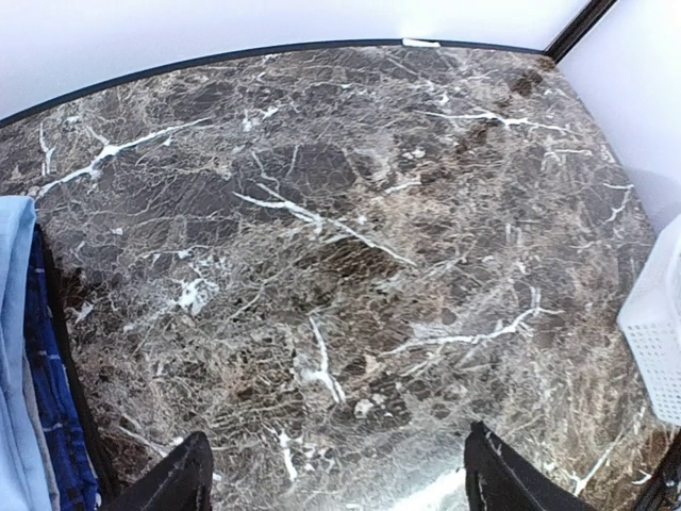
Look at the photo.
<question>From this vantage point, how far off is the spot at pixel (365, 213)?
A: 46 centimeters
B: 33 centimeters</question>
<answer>B</answer>
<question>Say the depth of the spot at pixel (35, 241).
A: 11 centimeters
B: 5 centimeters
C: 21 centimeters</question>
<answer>C</answer>
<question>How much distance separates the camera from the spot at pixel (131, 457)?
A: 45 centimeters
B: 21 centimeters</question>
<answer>B</answer>
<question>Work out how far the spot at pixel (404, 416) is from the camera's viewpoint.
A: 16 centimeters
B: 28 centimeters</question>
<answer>B</answer>
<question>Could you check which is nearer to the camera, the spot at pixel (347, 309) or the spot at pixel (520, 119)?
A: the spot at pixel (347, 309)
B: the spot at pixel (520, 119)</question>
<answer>A</answer>
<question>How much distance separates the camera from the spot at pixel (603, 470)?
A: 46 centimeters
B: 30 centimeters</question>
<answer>B</answer>
